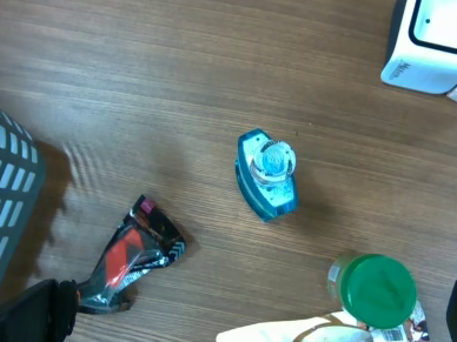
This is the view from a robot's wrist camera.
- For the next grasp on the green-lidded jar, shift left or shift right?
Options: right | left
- right
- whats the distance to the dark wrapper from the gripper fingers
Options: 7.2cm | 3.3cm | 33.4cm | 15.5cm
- 33.4cm
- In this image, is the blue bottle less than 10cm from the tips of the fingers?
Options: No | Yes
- No
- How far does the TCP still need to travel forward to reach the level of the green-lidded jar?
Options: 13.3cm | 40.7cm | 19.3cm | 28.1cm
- 19.3cm
